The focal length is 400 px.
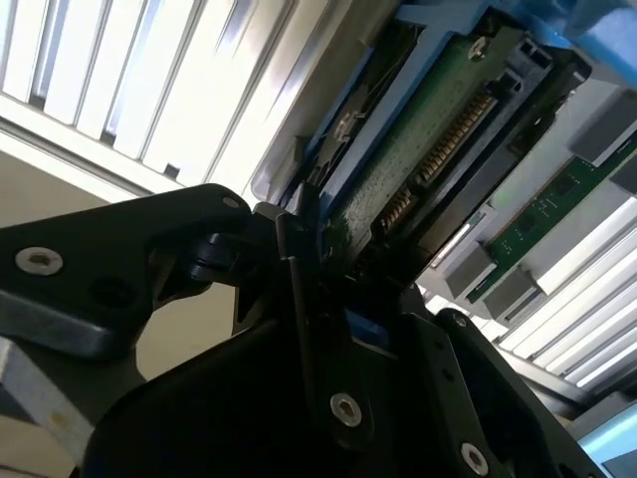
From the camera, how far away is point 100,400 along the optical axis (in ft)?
0.189

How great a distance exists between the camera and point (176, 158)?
0.781 feet

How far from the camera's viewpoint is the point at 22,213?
0.861ft

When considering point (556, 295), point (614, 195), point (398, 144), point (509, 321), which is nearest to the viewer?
point (398, 144)

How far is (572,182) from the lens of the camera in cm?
22.0

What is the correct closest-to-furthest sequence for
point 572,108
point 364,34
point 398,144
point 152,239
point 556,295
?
point 152,239 → point 398,144 → point 364,34 → point 572,108 → point 556,295

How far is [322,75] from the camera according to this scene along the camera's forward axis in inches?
7.80

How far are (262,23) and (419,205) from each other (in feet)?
0.484

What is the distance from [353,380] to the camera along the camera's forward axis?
0.072 metres

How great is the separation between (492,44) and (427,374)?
74mm

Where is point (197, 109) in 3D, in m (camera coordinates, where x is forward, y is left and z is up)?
(0.221, 0.067, 0.072)

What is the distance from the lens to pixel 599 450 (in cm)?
32.1

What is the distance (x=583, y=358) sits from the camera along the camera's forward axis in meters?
0.322

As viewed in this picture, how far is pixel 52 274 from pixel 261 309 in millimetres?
46

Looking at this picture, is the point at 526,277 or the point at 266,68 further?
the point at 526,277

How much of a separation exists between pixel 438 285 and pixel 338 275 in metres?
0.178

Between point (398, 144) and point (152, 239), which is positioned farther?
point (398, 144)

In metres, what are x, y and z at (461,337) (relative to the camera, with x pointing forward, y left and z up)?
(0.107, -0.040, -0.027)

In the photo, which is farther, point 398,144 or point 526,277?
point 526,277

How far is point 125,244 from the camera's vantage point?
0.079 m

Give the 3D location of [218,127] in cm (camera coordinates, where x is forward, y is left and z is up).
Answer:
(22.7, 5.6, 6.3)

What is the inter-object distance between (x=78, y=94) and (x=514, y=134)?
228mm

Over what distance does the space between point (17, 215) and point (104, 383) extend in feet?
0.877
